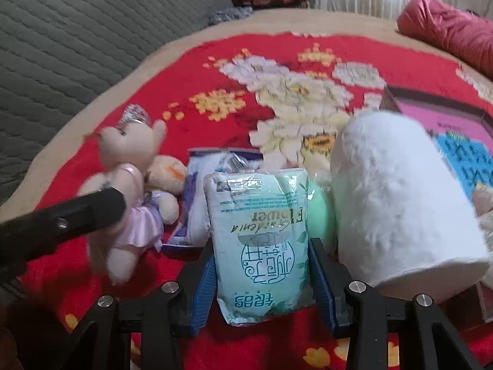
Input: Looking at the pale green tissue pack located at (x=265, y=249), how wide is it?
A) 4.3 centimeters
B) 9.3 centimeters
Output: A
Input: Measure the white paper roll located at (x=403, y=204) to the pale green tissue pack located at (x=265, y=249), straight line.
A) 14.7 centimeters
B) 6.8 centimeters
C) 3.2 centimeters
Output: B
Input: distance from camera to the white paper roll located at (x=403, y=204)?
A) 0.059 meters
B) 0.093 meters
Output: B
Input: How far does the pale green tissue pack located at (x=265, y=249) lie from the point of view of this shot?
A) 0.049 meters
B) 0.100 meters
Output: B
